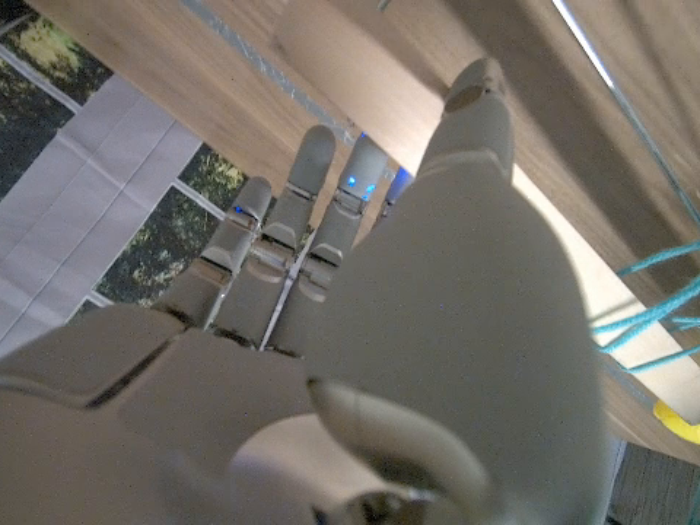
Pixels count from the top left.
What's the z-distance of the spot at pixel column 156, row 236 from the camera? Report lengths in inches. I'd estimate 19 inches.
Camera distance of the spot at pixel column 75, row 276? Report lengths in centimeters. Depth: 42 centimeters.
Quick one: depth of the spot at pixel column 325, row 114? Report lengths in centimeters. About 33 centimeters from the camera.
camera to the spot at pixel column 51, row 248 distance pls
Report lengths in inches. It's roughly 16 inches from the lens.
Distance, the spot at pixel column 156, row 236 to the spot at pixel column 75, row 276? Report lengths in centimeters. Approximately 12 centimeters.
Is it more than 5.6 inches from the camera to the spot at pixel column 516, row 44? yes
